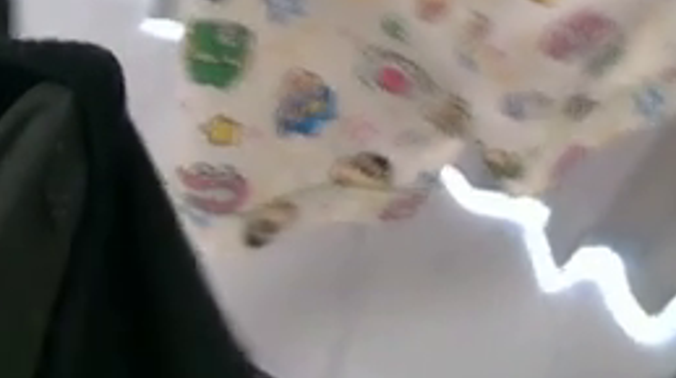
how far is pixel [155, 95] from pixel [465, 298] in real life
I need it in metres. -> About 0.60 m
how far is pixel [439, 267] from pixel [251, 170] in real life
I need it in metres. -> About 0.79 m
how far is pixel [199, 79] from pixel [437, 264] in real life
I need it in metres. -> About 0.87 m
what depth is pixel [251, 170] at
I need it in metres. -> About 0.58 m
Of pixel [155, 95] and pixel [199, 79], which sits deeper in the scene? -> Pixel [155, 95]
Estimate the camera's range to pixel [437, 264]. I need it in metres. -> About 1.33 m
